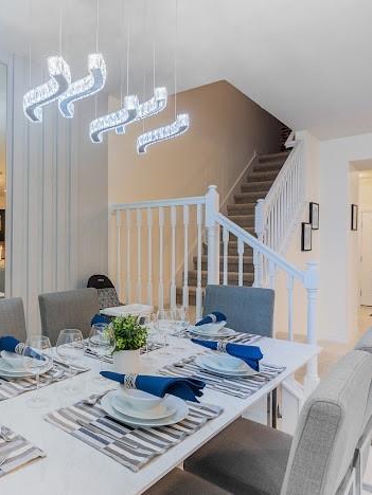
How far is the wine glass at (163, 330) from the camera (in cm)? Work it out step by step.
Endpoints: (167, 310), (162, 347)
Actual size ≈ 17.9 cm
Apparent size = √((167 − 162)² + (347 − 310)²) = 37 px
Focal length ≈ 390 px
Depth = focal length × actual size / apparent size = 390 × 17.9 / 37 = 188.7 cm
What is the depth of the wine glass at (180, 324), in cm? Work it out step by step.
Endpoints: (179, 305), (180, 337)
Actual size ≈ 15.7 cm
Apparent size = √((180 − 179)² + (337 − 305)²) = 32 px
Depth = focal length × actual size / apparent size = 390 × 15.7 / 32 = 191.3 cm
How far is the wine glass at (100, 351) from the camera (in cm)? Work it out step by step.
Endpoints: (100, 323), (100, 373)
Actual size ≈ 22.0 cm
Apparent size = 373 − 323 = 50 px
Depth = focal length × actual size / apparent size = 390 × 22.0 / 50 = 171.6 cm
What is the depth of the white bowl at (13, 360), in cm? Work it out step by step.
Endpoints: (0, 358), (22, 362)
Actual size ≈ 8.5 cm
Apparent size = √((22 − 0)² + (362 − 358)²) = 22 px
Depth = focal length × actual size / apparent size = 390 × 8.5 / 22 = 150.7 cm
